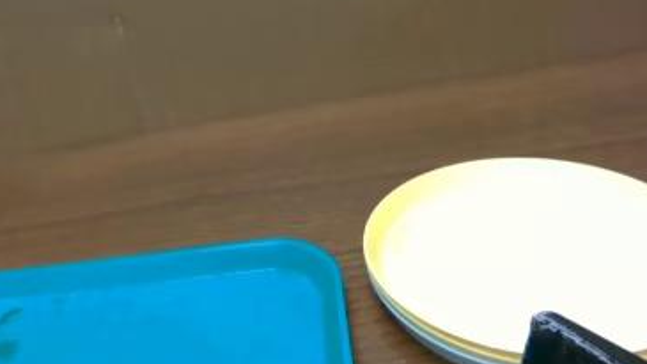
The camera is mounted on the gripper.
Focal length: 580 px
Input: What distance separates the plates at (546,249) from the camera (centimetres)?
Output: I'd say 37.8 centimetres.
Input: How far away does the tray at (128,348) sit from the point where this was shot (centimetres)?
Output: 34.8 centimetres from the camera.
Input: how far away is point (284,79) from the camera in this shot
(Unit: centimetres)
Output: 61.2 centimetres from the camera.
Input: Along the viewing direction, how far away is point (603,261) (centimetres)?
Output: It's roughly 36.1 centimetres from the lens.
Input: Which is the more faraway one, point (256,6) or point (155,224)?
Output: Point (256,6) lies farther out.
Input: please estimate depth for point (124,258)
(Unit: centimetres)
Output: 40.3 centimetres from the camera.
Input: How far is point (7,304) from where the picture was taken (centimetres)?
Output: Approximately 39.5 centimetres.
